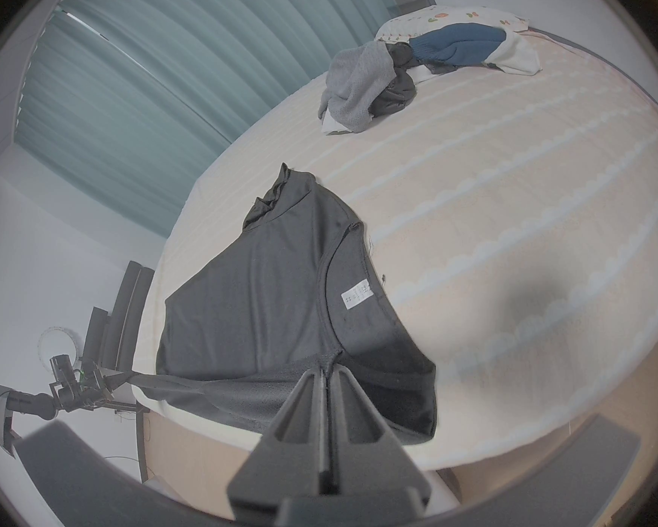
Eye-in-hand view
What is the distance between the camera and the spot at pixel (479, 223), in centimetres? Somewhere near 16.3 cm.
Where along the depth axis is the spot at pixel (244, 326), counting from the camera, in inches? Estimated at 10.5 in.
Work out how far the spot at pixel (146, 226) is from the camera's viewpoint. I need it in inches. Roughly 74.1 in from the viewpoint.
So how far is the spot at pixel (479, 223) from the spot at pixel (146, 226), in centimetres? That's roughly 304.5 cm.
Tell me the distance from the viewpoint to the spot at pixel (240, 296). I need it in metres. The spot at pixel (240, 296) sits about 0.302 m away.
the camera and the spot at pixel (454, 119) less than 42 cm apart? Yep.
